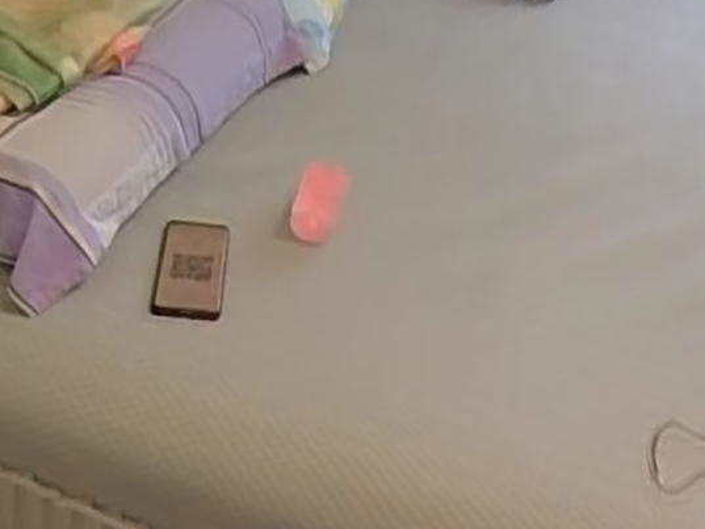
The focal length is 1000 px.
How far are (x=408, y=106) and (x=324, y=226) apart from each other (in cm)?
32.5

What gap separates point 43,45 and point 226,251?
1.073ft

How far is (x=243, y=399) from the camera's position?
3.267 feet

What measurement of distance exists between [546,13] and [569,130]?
0.440 metres

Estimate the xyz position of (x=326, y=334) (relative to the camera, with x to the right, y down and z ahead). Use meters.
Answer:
(-0.030, 0.076, 1.070)

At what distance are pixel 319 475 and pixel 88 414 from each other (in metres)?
0.238

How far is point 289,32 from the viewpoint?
5.097 ft

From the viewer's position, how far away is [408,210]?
1.239 m

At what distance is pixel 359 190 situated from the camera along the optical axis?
124.5cm

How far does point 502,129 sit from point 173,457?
729mm

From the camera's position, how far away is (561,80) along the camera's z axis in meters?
1.635

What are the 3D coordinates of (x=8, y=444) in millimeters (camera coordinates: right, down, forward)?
(-344, 180, 971)

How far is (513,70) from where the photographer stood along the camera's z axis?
1.619 m

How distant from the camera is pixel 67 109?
1150mm

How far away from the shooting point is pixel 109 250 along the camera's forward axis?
108.7 centimetres

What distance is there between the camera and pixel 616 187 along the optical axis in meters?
1.425

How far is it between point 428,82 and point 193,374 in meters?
0.693

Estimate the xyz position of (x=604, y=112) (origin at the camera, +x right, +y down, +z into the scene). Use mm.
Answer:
(390, -234, 1590)
